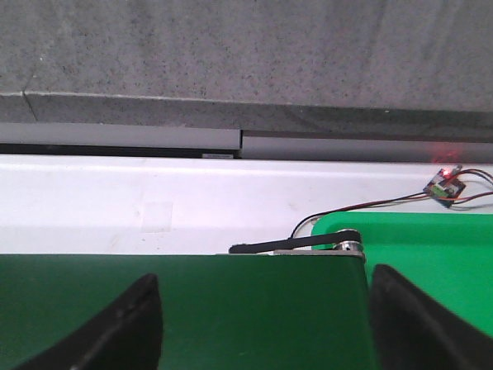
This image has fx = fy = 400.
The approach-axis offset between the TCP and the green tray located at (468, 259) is 28 cm.
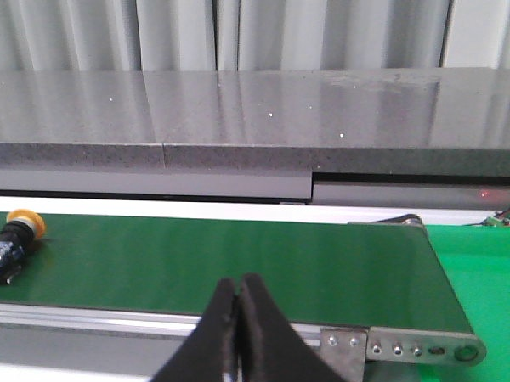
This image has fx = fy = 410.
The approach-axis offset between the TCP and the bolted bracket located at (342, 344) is 16 cm.
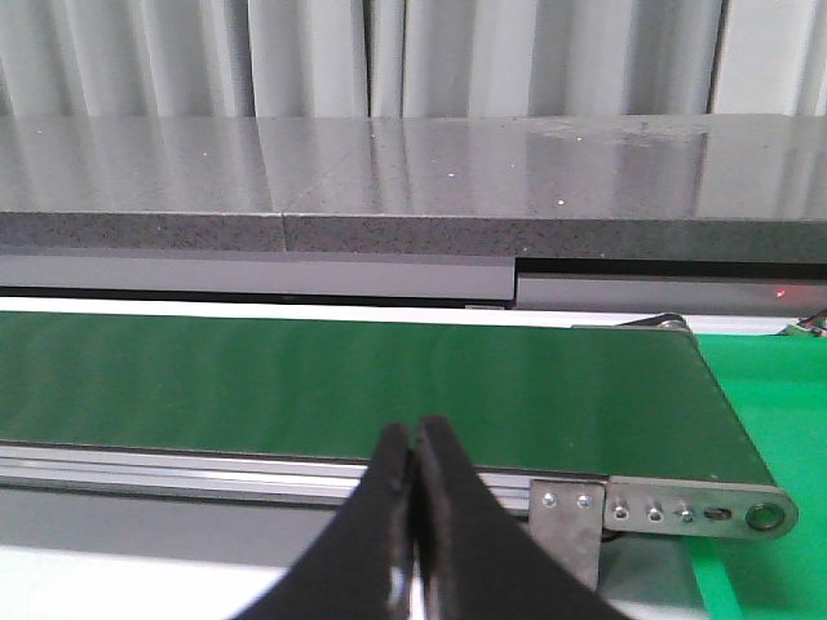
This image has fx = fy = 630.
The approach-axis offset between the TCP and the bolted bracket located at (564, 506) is 14 cm.
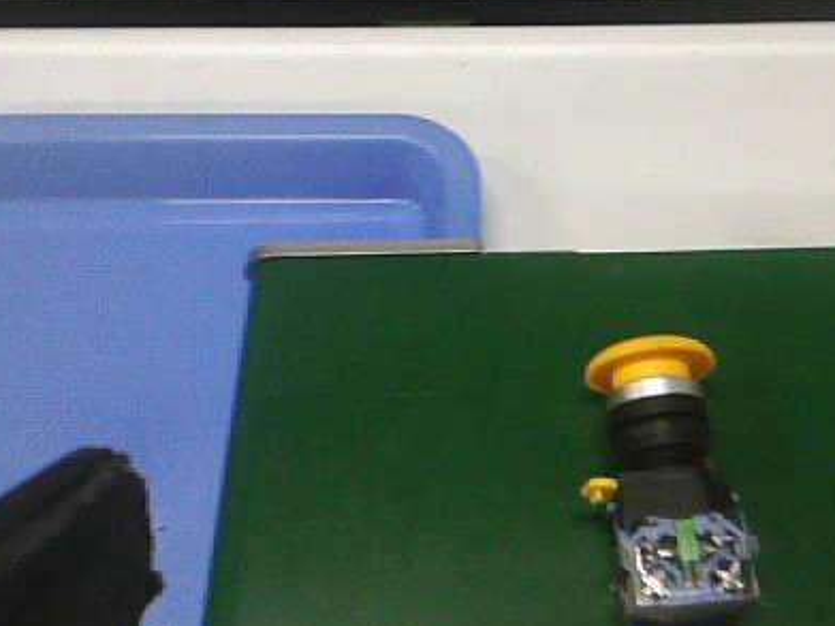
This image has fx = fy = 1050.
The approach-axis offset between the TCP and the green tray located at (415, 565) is 15 cm.
